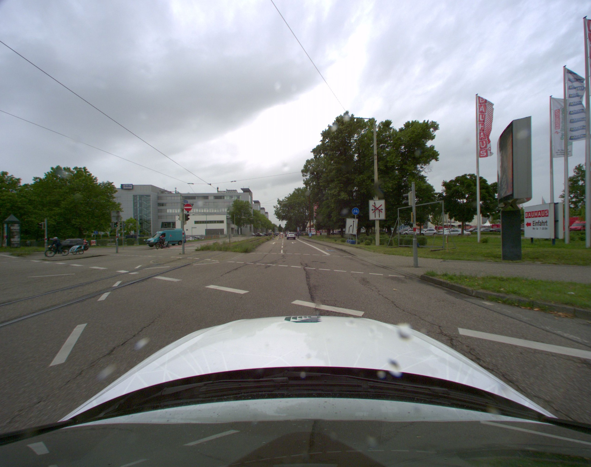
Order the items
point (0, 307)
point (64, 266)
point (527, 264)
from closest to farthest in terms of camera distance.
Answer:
point (0, 307), point (527, 264), point (64, 266)

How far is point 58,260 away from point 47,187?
42.4 m

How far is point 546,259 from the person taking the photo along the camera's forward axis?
356 inches

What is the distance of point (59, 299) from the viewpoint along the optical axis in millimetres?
5201

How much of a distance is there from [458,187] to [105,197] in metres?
64.8

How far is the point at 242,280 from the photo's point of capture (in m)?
6.75

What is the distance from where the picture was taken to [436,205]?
1309 inches

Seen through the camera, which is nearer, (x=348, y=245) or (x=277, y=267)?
(x=277, y=267)

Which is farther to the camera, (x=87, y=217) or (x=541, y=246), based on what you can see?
(x=87, y=217)

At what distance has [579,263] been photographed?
318 inches

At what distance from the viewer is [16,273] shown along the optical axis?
9.17 meters

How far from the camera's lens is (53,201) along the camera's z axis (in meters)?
41.5

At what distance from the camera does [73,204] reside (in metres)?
41.8

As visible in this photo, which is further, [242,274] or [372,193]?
[372,193]

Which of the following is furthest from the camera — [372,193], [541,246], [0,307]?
[372,193]

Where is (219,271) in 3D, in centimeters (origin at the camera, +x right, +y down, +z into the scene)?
(-306, 149, 842)

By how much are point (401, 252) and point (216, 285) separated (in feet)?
35.0

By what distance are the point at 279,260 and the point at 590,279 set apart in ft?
33.1

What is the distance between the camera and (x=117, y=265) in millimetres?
10670

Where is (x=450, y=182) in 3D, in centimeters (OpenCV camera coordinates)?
(2021, -662, 2969)

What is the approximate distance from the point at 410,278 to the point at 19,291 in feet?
36.2

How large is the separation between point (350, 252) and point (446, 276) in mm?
8316

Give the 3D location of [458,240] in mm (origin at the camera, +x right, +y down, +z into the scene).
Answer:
(13918, 697, 19348)
